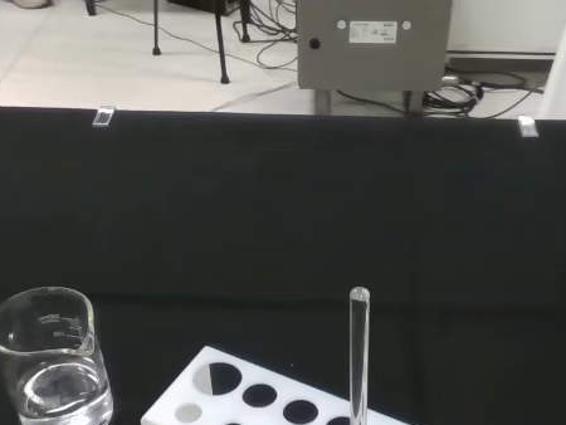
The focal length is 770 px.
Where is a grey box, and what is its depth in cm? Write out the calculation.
Position in the image: (369, 63)
Opposite edges: (298, 45), (447, 45)
Apparent size = 447 - 298 = 149 px
Real size ≈ 45.8 cm
Distance from the camera = focal length * real size / apparent size = 770 * 45.8 / 149 = 236.7 cm
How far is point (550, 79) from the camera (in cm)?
219.0
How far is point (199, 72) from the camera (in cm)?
279.1
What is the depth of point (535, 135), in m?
0.896
